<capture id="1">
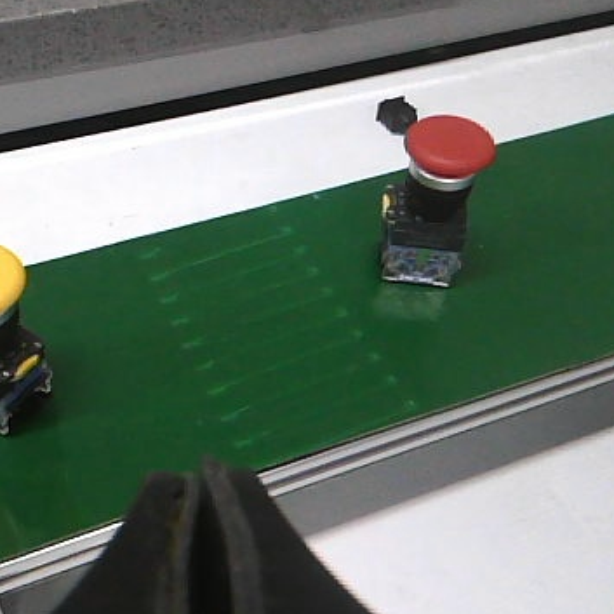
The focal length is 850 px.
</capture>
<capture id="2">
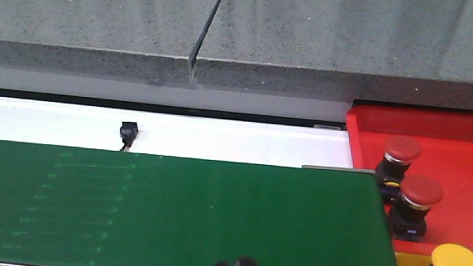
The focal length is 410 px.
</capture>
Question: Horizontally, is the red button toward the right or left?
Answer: Right

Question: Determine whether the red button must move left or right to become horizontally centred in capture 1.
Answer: Left

